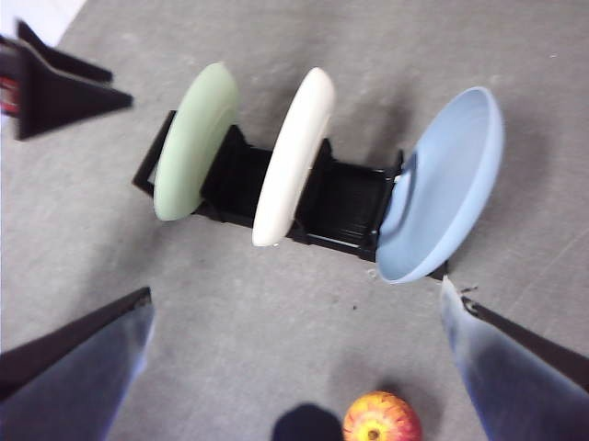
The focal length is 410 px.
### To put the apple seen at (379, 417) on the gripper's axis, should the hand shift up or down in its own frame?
For pointing at the apple seen at (379, 417), the required vertical shift in the gripper frame is down.

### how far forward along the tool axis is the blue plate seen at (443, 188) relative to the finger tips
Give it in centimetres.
27.6 centimetres from the fingertips.

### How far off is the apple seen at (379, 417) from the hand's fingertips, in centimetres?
The fingertips are 28.2 centimetres from the apple seen at (379, 417).

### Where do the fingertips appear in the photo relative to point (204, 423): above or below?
The fingertips appear above point (204, 423) in the photo.

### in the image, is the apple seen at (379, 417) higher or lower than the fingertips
The apple seen at (379, 417) is lower in the image.

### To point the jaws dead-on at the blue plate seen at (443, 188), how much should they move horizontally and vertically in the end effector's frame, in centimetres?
In the gripper's frame, pointing the fingers straight at the blue plate seen at (443, 188) calls for a shift of 14.0 centimetres to the right and 4.7 centimetres down.

